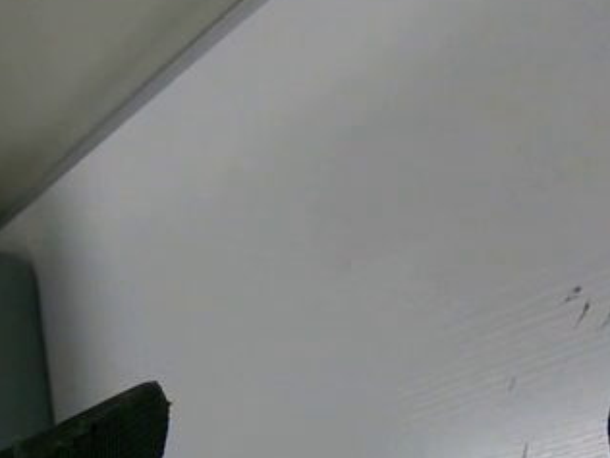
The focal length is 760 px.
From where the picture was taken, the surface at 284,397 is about 50.4 cm away.
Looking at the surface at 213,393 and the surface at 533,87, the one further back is the surface at 213,393.
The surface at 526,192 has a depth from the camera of 40.5 cm.
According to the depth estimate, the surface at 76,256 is 69.4 cm from the camera.
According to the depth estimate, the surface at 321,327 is 49.1 cm from the camera.
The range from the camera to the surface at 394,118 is 47.4 cm.
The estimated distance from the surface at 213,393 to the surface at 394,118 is 23.5 cm.
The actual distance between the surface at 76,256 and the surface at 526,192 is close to 43.1 cm.
